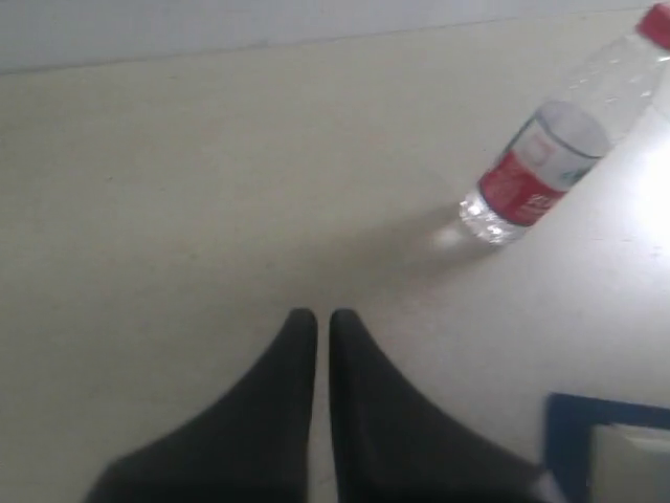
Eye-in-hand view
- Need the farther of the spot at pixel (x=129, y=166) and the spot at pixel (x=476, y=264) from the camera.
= spot at pixel (x=476, y=264)
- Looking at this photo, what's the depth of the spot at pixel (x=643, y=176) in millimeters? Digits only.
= 666
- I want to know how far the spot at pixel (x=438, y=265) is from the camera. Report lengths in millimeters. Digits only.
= 449
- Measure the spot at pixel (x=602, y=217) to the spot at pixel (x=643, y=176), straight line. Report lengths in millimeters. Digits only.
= 141
